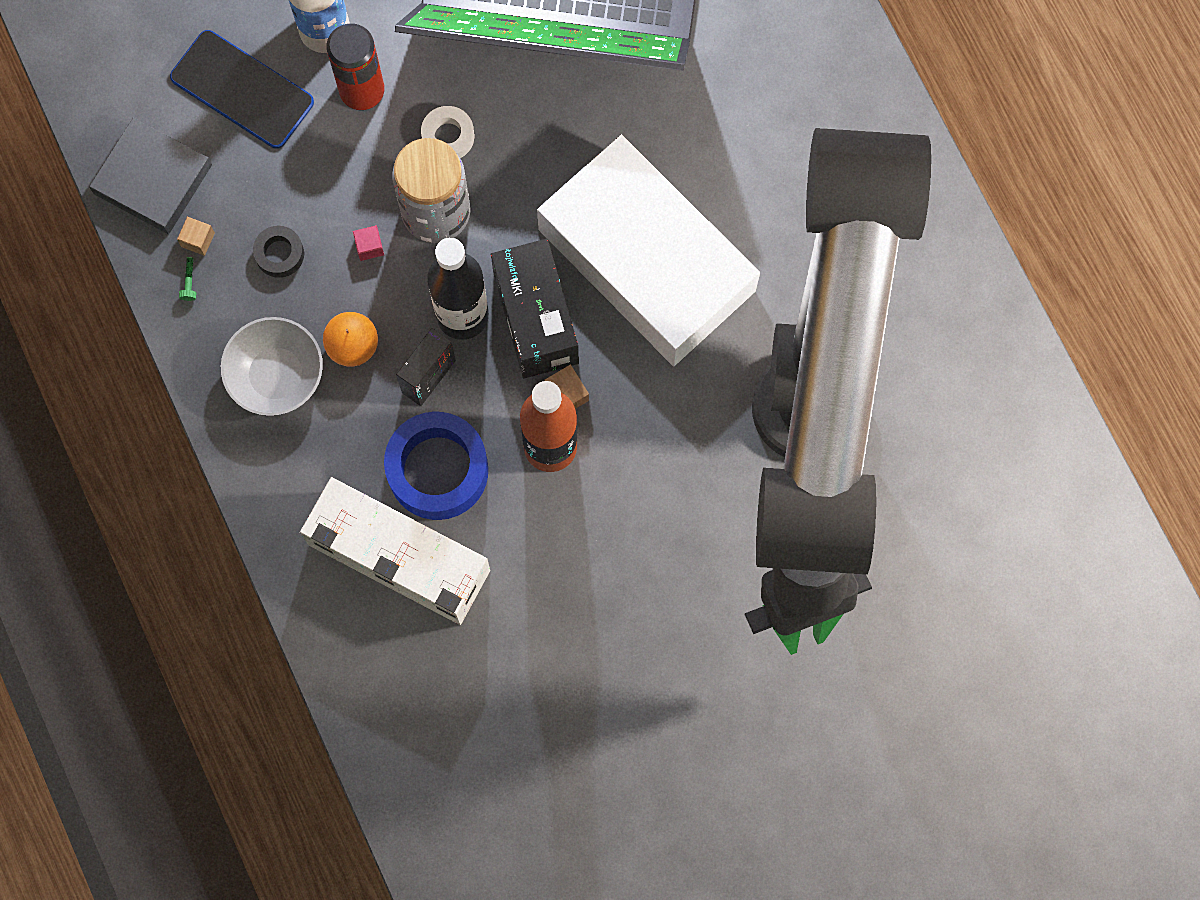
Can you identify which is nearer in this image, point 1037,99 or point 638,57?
point 638,57

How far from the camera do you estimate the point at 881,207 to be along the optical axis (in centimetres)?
196.6

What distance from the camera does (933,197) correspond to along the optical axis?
2583 millimetres

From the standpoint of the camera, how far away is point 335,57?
2.48 m

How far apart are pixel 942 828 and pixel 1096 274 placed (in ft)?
3.53

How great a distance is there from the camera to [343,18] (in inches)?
101.25

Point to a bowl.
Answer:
(271, 366)

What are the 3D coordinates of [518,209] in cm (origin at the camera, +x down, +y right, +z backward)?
(-27.6, -9.4, -257.8)

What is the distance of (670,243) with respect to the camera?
2.49 meters

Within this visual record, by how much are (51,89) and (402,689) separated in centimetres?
81.6

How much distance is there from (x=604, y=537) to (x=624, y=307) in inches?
10.18

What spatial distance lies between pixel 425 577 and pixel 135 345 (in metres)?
0.95

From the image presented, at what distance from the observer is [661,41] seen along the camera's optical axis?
8.403 ft

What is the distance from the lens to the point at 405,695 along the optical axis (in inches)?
96.58

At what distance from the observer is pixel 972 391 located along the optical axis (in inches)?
99.68

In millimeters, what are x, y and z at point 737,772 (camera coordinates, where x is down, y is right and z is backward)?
(350, 149, -2436)

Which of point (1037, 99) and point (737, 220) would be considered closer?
point (737, 220)

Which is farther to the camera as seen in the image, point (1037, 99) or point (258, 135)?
point (1037, 99)
